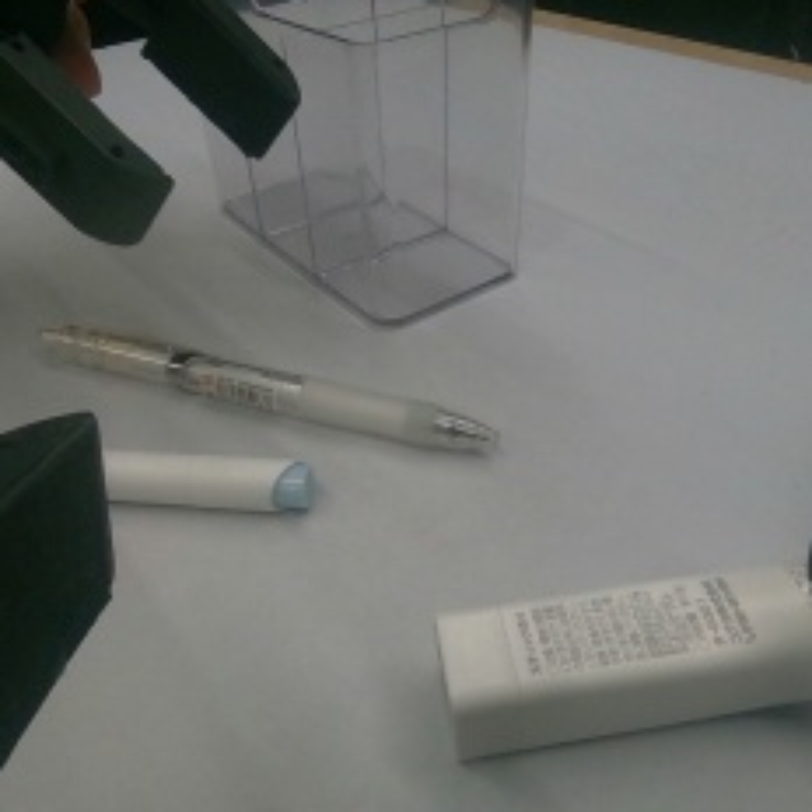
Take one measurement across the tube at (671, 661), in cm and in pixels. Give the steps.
Real size ≈ 2.3 cm
Edges: (658, 583), (681, 721)
Size in pixels = √((681 - 658)² + (721 - 583)²) = 140 px
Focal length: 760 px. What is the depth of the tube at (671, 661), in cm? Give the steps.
Distance from the camera = focal length · real size / size in pixels = 760 · 2.3 / 140 = 12.5 cm
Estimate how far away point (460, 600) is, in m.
0.162
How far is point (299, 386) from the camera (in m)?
0.210
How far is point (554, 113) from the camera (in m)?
0.390
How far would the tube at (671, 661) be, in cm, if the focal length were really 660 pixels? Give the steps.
Distance from the camera = focal length · real size / size in pixels = 660 · 2.3 / 140 = 10.8 cm
